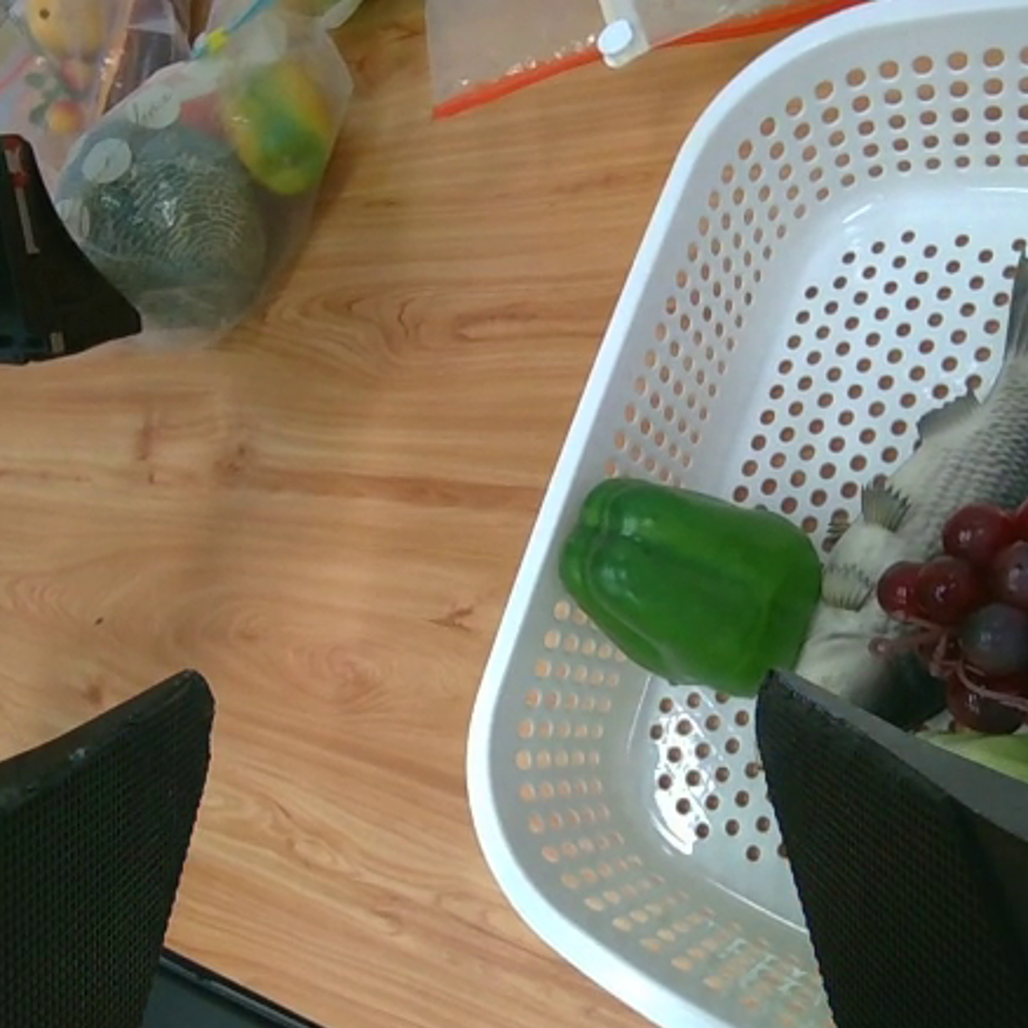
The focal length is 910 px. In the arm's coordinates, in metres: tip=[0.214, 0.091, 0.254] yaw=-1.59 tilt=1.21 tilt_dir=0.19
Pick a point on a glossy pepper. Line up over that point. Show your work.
Glossy pepper: at (702, 585)
Where the gripper would land: (788, 767)
Offset right in the image ≈ -0.007 m
Offset up in the image ≈ 0.054 m
Image right, in the arm's axes = (cos(yaw), sin(yaw)) = (cos(-1.59), sin(-1.59)) = (-0.019, -1.000)
Image up, in the arm's axes = (-sin(yaw), cos(yaw)) = (1.000, -0.019)
Move = offset right × image right + offset up × image up = -0.007 × (-0.019, -1.000) + 0.054 × (1.000, -0.019) = (0.054, 0.006) m
New position = tip + move = (0.214, 0.091) + (0.054, 0.006) = (0.268, 0.097) m
Distance to move = √(0.054² + 0.006²) = 0.054 m
Already lined up (within 0.02 m)? 0.054 ≥ 0.02, so no
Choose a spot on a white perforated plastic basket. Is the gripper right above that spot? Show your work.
White perforated plastic basket: at (817, 292)
Where the gripper would land: (788, 767)
Offset right in the image ≈ 0.031 m
Offset up in the image ≈ 0.200 m
Image right, in the arm's axes = (cos(yaw), sin(yaw)) = (cos(-1.59), sin(-1.59)) = (-0.019, -1.000)
Image up, in the arm's axes = (-sin(yaw), cos(yaw)) = (1.000, -0.019)
Move = offset right × image right + offset up × image up = 0.031 × (-0.019, -1.000) + 0.200 × (1.000, -0.019) = (0.199, -0.035) m
New position = tip + move = (0.214, 0.091) + (0.199, -0.035) = (0.413, 0.056) m
Distance to move = √(0.199² + (-0.035)²) = 0.202 m
Lined up (within 0.02 m)? 0.202 ≥ 0.02, so no
